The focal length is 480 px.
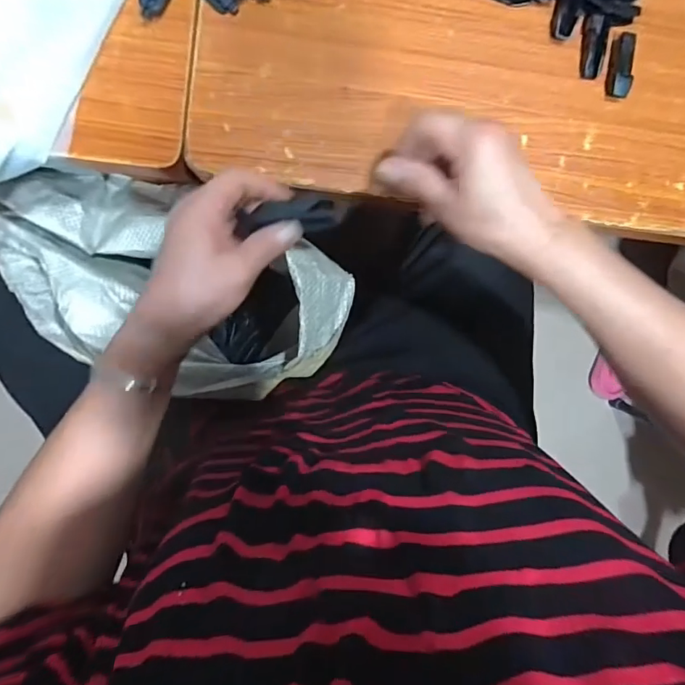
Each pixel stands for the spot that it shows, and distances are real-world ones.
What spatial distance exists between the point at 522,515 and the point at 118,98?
1.374 ft

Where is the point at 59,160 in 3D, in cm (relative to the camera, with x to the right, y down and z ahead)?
(-22.3, -14.5, 38.9)

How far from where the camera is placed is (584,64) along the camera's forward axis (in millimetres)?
385

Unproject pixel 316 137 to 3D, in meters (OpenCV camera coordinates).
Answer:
(-0.021, -0.170, 0.390)

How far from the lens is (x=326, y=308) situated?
1.493 feet

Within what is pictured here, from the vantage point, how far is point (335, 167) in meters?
0.389

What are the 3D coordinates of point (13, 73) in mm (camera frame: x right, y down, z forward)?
(-243, -200, 363)

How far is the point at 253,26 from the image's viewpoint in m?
0.384

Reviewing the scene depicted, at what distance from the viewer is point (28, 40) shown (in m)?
0.363

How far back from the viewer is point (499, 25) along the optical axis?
38.8cm

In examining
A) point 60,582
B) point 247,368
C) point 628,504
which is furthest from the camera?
point 628,504

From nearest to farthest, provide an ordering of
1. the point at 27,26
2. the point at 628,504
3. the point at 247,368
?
the point at 27,26 < the point at 247,368 < the point at 628,504

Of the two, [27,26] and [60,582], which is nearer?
[60,582]

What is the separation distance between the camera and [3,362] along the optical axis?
56.5cm

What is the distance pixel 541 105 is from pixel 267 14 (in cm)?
23.9

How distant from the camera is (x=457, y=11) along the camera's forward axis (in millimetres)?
386

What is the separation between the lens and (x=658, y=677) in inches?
6.67

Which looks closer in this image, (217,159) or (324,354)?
(217,159)

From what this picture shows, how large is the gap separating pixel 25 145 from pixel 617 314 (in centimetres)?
44.5

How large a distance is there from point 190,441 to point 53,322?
19.7cm

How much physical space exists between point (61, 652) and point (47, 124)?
35.6 cm

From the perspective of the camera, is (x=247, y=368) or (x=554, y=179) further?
(x=247, y=368)

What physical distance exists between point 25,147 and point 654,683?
0.491 m
